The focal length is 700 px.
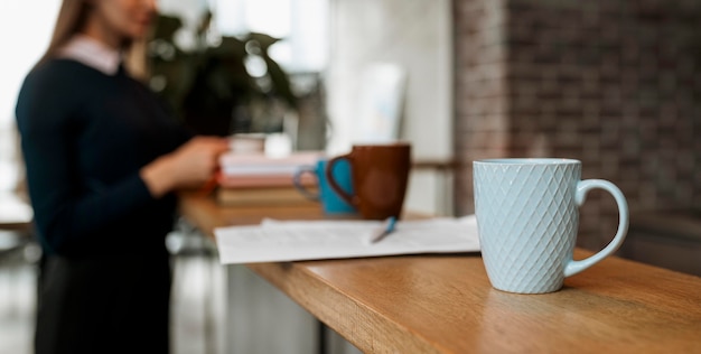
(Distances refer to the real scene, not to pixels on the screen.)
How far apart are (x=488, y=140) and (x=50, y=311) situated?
208 cm

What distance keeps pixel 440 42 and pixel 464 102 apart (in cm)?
35

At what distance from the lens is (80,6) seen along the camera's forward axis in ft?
5.40

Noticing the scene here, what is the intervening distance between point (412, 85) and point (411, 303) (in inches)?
130

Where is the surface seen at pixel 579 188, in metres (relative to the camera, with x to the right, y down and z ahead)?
(0.17, 0.01, 0.53)

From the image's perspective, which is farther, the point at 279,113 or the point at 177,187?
the point at 279,113

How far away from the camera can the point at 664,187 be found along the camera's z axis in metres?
3.27

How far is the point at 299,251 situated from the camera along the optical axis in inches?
28.4

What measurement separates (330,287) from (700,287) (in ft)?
0.96

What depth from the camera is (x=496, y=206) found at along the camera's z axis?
1.76 ft

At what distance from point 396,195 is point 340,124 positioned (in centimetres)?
365

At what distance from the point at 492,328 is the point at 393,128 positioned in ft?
11.1

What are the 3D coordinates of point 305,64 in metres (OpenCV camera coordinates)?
(-0.45, -1.12, 6.98)

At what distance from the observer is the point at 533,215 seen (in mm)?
521

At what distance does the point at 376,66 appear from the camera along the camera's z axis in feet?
13.5

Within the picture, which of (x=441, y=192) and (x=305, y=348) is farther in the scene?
(x=441, y=192)

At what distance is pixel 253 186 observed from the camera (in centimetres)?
143

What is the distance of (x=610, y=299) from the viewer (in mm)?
506

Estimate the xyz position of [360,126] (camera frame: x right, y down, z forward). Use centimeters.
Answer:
(6, -30, 418)

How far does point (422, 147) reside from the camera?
11.9 ft

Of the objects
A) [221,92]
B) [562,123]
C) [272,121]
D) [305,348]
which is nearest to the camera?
[305,348]

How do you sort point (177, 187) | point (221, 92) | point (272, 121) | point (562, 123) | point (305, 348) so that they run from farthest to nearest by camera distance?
point (272, 121), point (562, 123), point (221, 92), point (305, 348), point (177, 187)

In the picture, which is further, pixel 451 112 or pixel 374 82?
pixel 374 82
